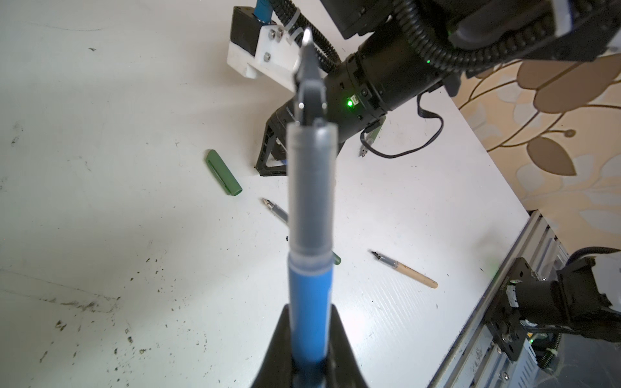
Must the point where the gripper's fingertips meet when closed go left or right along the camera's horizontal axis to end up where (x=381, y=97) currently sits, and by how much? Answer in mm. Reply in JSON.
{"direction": "right", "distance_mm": 56}

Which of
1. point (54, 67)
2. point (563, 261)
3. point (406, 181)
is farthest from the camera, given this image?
point (563, 261)

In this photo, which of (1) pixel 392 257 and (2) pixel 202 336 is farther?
(1) pixel 392 257

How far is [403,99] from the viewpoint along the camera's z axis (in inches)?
6.55

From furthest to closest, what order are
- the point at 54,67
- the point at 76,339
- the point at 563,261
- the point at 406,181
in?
the point at 563,261 > the point at 406,181 > the point at 54,67 > the point at 76,339

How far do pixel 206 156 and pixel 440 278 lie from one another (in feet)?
1.258

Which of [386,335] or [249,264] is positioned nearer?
[249,264]

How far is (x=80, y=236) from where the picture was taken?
19.3cm

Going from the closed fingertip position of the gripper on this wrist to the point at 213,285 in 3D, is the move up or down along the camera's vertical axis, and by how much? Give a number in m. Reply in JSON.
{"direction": "down", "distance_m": 0.036}

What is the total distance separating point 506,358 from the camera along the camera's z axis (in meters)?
0.337

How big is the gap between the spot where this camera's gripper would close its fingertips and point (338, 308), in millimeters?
191

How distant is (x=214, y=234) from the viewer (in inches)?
9.34

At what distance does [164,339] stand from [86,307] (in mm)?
67

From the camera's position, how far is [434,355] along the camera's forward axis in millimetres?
294

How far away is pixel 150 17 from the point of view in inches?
11.85

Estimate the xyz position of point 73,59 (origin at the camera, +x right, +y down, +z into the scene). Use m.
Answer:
(-0.265, -0.140, 0.242)

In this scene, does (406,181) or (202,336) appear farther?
(406,181)

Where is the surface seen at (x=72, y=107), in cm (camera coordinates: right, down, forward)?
(-24.8, -8.4, 22.5)

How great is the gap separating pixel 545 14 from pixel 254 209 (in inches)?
10.23

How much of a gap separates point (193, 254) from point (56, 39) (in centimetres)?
27.5

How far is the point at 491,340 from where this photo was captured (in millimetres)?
341

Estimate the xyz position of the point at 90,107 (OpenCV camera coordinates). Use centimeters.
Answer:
(-23.6, -8.6, 23.2)

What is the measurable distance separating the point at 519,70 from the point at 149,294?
0.819 m

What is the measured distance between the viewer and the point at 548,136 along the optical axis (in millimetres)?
518

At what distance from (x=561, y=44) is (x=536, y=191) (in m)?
0.652

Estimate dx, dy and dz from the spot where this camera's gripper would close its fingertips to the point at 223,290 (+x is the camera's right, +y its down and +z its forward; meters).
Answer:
(-0.088, 0.042, 0.128)

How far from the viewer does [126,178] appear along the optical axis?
223 mm
